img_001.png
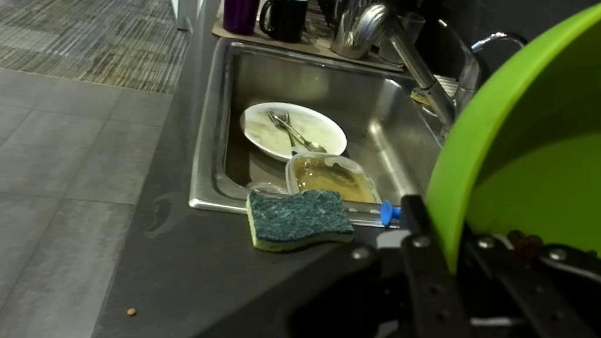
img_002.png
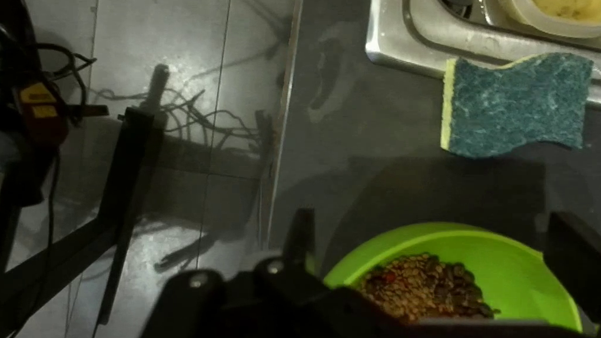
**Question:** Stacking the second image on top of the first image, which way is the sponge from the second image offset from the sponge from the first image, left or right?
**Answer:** Right.

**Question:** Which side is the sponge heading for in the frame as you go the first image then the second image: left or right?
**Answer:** Right.

